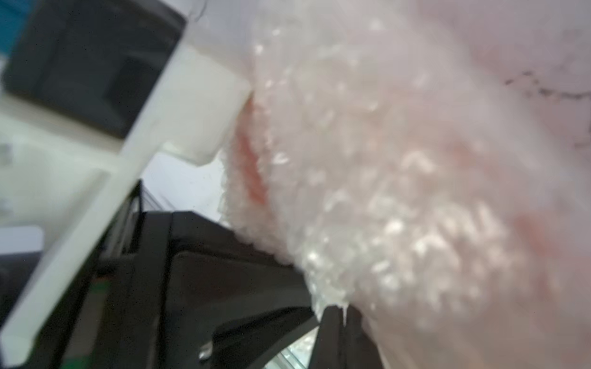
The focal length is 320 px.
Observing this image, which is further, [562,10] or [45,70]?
[45,70]

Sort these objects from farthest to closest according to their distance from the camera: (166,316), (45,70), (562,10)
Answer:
(166,316) → (45,70) → (562,10)

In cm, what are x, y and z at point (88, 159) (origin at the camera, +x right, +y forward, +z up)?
(-4.7, 8.2, 0.6)

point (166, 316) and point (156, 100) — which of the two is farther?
point (166, 316)

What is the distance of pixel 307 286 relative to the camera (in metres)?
0.128

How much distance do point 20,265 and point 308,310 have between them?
96 mm

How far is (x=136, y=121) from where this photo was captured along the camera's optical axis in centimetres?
8.1

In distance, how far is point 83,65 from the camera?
74mm

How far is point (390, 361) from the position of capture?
0.095 m

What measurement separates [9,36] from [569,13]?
119 mm

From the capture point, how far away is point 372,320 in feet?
0.311

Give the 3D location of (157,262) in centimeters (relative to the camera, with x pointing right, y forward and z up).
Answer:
(-4.2, 11.1, -2.2)

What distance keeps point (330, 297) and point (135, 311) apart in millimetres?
56

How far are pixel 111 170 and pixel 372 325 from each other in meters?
0.079

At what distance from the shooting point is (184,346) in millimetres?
113

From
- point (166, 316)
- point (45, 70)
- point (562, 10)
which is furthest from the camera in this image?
point (166, 316)

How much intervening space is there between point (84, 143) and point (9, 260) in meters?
0.054

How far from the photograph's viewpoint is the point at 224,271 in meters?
0.119

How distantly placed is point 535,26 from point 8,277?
0.149m

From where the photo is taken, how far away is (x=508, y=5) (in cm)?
5.8

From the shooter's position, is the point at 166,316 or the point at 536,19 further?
the point at 166,316

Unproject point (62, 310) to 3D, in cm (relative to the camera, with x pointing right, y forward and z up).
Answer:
(-5.8, 9.5, -2.9)

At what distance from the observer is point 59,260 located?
3.53 inches
